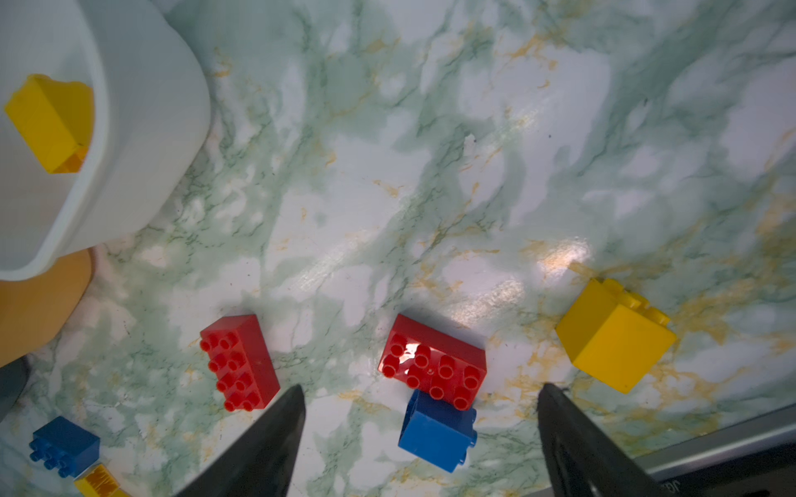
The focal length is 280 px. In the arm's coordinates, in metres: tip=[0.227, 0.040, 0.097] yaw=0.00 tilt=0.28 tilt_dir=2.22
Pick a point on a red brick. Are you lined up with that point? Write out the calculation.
Red brick: at (432, 365)
Going straight down, the gripper lands at: (437, 290)
Offset right in the picture ≈ -0.001 m
Offset up in the picture ≈ -0.040 m
Picture right, in the arm's axes = (cos(yaw), sin(yaw)) = (cos(0.00), sin(0.00)) = (1.000, 0.000)
Picture up, in the arm's axes = (-sin(yaw), cos(yaw)) = (0.000, 1.000)
Move = offset right × picture right + offset up × picture up = -0.001 × (1.000, 0.000) + (-0.040) × (0.000, 1.000) = (-0.001, -0.040) m
New position = tip + move = (0.227, 0.040) + (-0.001, -0.040) = (0.226, 0.000) m
Length of the move = √((-0.001)² + (-0.040)²) = 0.040 m
Lined up (within 0.02 m)? 0.040 ≥ 0.02, so no
